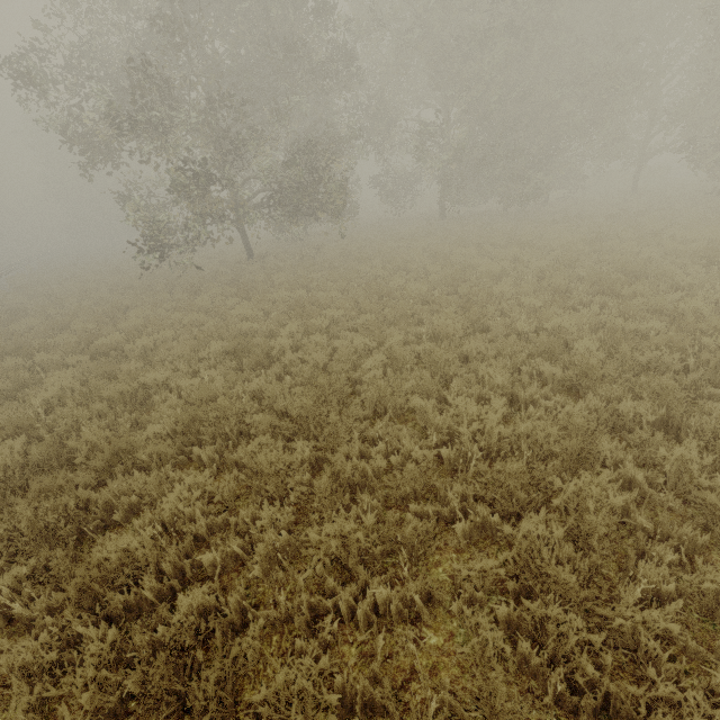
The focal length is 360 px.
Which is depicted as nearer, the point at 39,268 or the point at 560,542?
the point at 560,542

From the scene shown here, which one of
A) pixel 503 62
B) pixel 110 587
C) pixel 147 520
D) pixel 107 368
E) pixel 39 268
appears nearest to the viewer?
pixel 110 587

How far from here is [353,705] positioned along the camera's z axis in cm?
256

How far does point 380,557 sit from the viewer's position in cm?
360

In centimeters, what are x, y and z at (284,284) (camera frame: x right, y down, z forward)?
(-271, -271, 1284)

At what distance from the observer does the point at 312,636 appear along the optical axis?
3070 mm

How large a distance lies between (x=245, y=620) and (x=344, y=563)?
39.9 inches

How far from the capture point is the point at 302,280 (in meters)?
13.3

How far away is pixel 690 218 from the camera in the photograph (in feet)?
47.5

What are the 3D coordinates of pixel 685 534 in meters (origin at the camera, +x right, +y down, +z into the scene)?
(2.91, 1.56, 3.21)

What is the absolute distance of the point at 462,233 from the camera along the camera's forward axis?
65.7ft

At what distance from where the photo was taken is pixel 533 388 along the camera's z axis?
17.9ft

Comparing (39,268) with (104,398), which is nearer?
(104,398)

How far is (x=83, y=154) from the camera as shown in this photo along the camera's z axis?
52.1 feet

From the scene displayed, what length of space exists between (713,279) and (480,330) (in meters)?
5.87

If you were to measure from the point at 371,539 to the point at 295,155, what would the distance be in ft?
54.3

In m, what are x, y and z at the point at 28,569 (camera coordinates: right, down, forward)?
(-3.42, 2.16, 3.71)

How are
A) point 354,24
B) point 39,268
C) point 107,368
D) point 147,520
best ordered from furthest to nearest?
point 39,268, point 354,24, point 107,368, point 147,520

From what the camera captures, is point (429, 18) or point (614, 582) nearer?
point (614, 582)

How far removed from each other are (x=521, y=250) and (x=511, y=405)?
9.17m

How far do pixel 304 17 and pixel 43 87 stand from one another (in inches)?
440

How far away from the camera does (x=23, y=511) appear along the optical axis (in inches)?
155

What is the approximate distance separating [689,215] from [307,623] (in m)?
20.9
